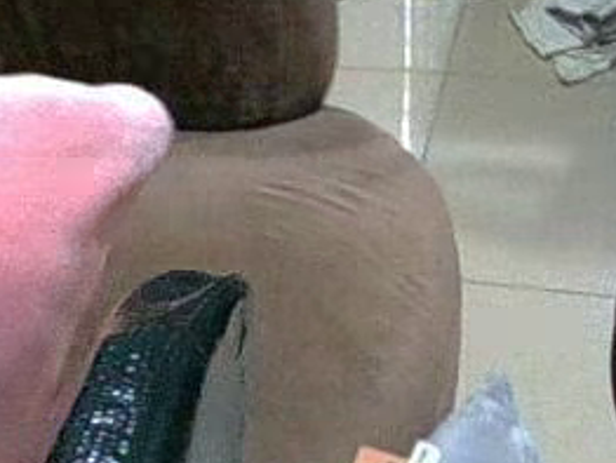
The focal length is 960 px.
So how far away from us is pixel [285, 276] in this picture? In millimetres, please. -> 704 millimetres.
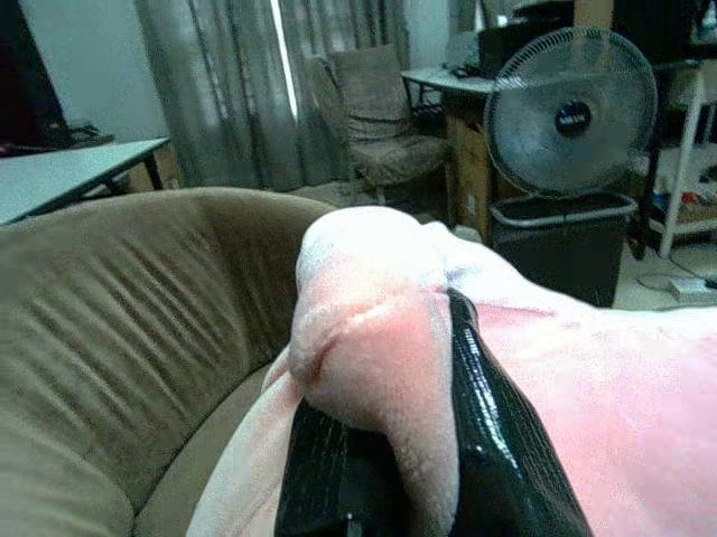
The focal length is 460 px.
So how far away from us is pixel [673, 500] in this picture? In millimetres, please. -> 88 millimetres.
